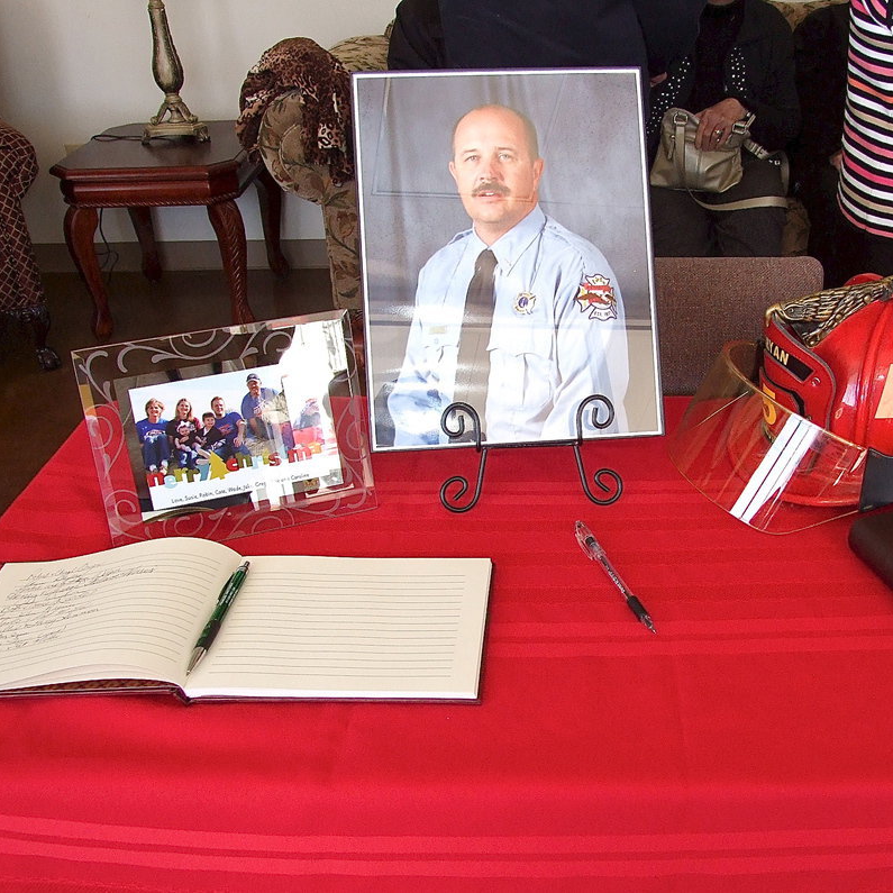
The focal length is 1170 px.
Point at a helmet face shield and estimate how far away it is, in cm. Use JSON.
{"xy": [763, 452], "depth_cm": 109.0}
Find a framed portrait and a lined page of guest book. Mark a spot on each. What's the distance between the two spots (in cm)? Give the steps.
Framed portrait: pixel (506, 255), depth ≈ 112.7 cm
Lined page of guest book: pixel (351, 629), depth ≈ 94.8 cm
Offset in the image plane ≈ 35.1 cm
Depth offset = 112.7 - 94.8 = 17.9 cm
Total distance = √(offset in the image plane² + depth offset²) = √(35.1² + 17.9²) = 39.4 cm
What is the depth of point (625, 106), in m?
1.14
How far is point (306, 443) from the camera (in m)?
1.11
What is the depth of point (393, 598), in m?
0.98
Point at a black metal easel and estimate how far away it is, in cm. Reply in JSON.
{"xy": [459, 434], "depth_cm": 112.2}
